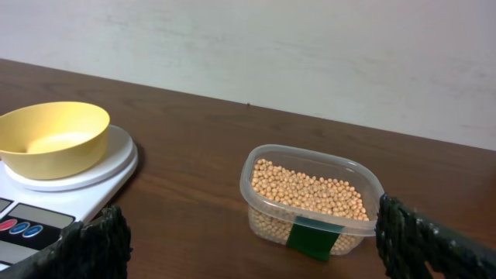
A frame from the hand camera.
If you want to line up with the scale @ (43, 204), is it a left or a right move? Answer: left
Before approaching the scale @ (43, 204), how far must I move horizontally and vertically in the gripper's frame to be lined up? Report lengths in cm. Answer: left by 21.6 cm, down by 10.4 cm
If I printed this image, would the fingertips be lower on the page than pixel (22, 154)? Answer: yes
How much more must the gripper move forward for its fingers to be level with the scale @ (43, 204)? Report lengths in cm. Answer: about 13.8 cm
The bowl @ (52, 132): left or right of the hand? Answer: left
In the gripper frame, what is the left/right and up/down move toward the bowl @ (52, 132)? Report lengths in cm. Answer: left by 25.5 cm, down by 5.7 cm
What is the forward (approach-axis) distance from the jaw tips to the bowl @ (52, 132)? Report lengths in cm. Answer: about 22.7 cm
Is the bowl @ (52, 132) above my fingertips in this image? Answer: yes
